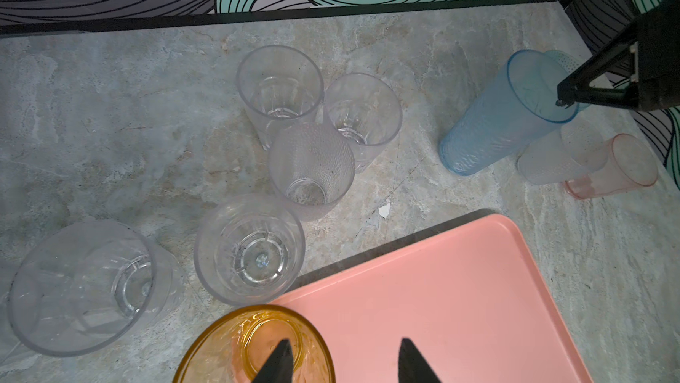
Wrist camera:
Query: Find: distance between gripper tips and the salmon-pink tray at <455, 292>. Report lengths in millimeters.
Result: 268
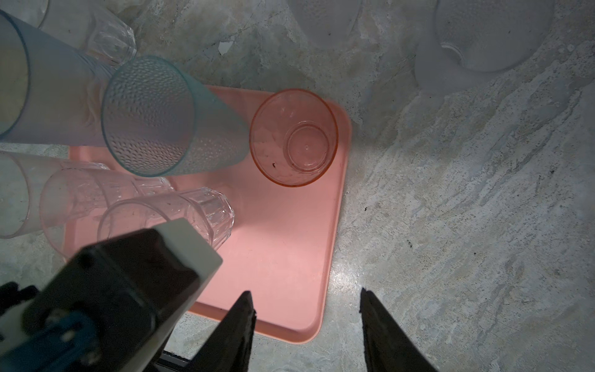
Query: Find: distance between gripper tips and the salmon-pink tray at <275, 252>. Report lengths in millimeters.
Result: 170
